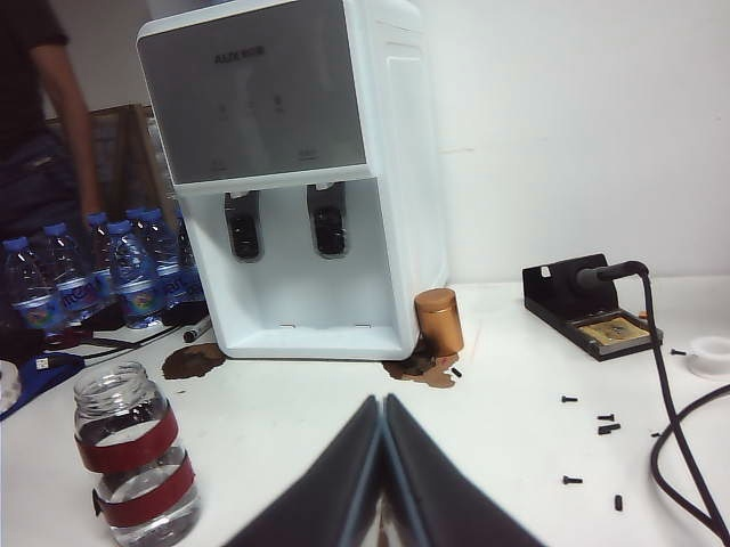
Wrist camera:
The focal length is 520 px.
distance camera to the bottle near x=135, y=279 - 78.7 centimetres.
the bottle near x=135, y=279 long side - 16.4 centimetres.
